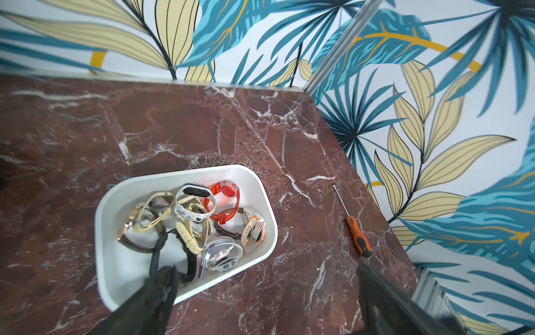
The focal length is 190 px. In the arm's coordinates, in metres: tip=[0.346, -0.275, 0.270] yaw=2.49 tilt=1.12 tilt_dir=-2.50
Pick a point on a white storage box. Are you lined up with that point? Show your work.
White storage box: at (121, 264)
Spot straight below the gripper: (188, 287)
Offset right in the image: about -0.085 m
Offset up in the image: about 0.026 m
Image right, in the arm's axes = (cos(yaw), sin(yaw)) = (cos(2.49), sin(2.49)) = (-0.795, 0.606)
Image up, in the arm's axes = (-sin(yaw), cos(yaw)) = (-0.606, -0.795)
Move = offset right * image right + offset up * image up = -0.085 * (-0.795, 0.606) + 0.026 * (-0.606, -0.795) = (0.052, -0.072) m
New position = tip + move = (0.346, -0.275) + (0.052, -0.072) = (0.398, -0.347) m
Distance to move = sqrt(0.052^2 + (-0.072)^2) = 0.089 m
Lined up (within 0.02 m)? 0.089 >= 0.02, so no
